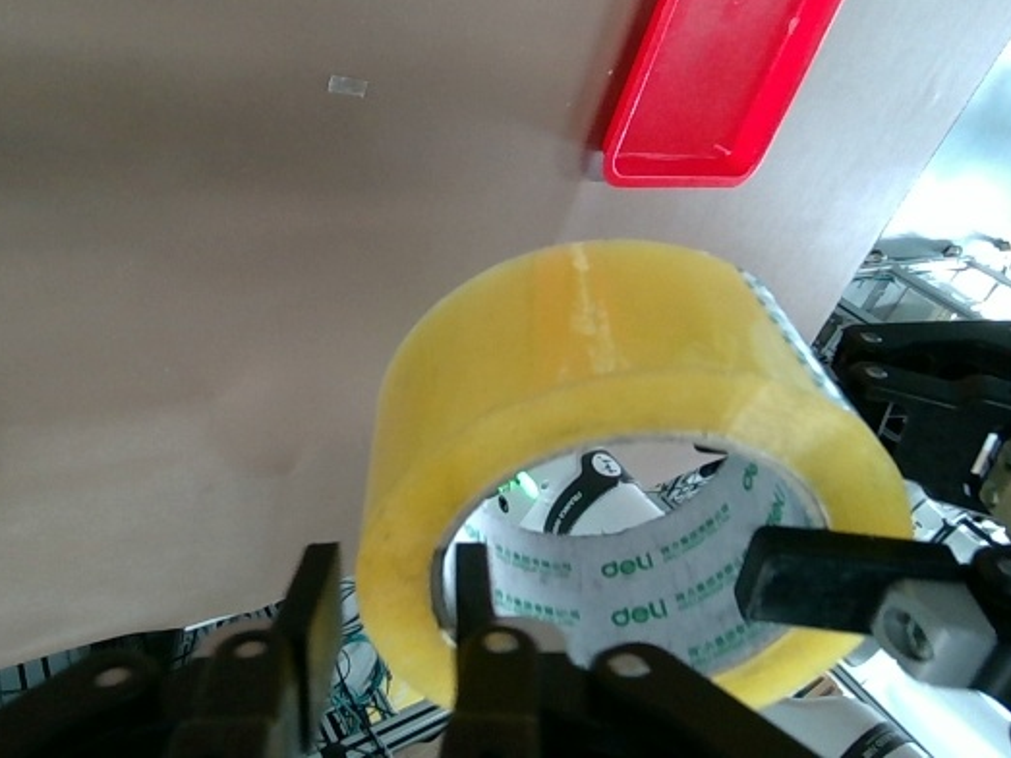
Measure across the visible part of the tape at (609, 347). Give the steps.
Real span ≈ 9.4 cm
Edges: (370, 471), (898, 474)
Span in the image = √((898 - 370)² + (474 - 471)²) = 528 px
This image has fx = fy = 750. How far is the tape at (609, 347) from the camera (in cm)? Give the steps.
Distance = focal length × real span / span in the image = 750 × 9.4 / 528 = 13.4 cm
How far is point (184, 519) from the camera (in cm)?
73.6
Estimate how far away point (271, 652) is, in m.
0.12
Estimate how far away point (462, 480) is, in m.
0.13
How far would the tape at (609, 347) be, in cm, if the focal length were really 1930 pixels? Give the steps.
Distance = focal length × real span / span in the image = 1930 × 9.4 / 528 = 34.4 cm
